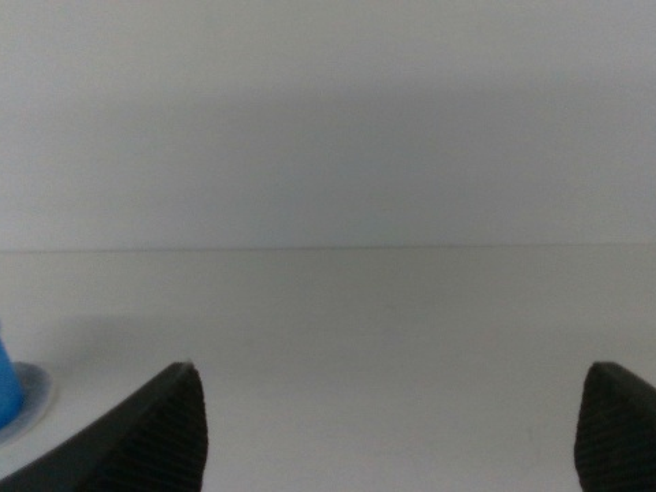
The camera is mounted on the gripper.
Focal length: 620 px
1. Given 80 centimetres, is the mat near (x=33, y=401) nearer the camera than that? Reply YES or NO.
YES
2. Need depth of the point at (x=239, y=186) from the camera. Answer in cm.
62.3 centimetres
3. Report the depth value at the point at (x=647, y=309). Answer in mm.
525 millimetres
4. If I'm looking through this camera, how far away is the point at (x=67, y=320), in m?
0.606 metres
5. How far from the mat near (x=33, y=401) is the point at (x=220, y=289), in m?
0.189 metres
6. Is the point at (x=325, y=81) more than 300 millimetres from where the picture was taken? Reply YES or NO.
YES
